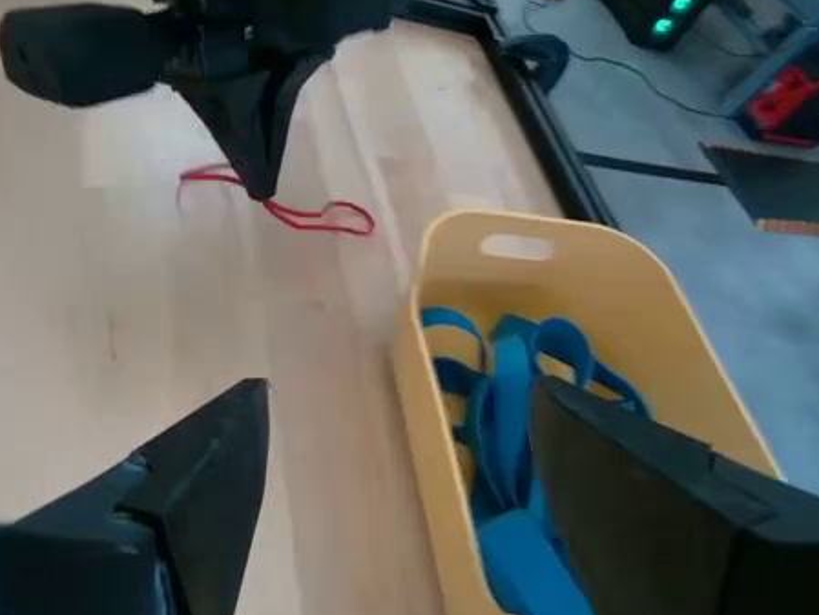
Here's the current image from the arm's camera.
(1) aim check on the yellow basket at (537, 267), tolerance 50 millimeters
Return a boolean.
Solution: False
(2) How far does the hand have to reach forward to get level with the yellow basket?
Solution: 211 millimeters.
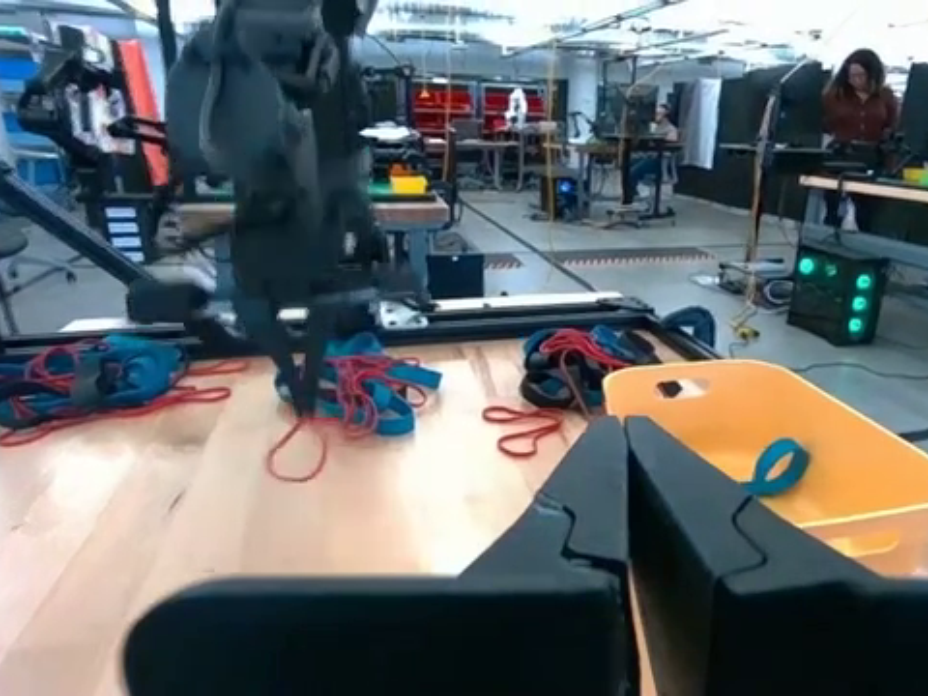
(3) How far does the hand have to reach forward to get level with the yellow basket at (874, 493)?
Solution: 231 millimeters.
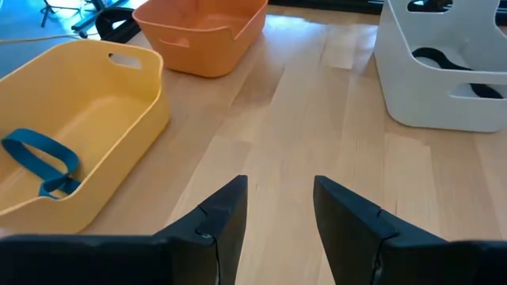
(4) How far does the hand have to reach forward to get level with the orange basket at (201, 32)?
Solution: 231 millimeters.
